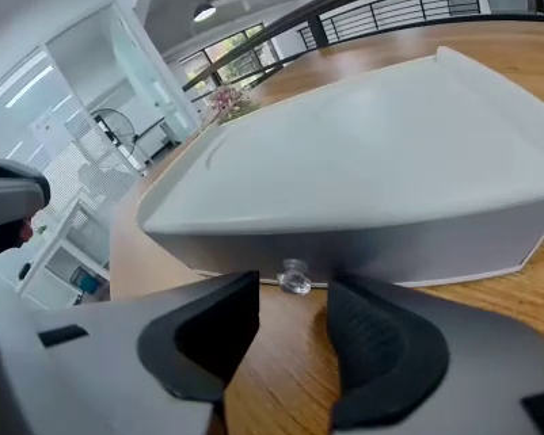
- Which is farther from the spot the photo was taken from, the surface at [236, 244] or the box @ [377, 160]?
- The surface at [236, 244], it's more distant.
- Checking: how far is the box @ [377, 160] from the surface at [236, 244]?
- Roughly 81 mm in a straight line.
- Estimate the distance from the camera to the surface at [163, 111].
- Roughly 2871 mm.
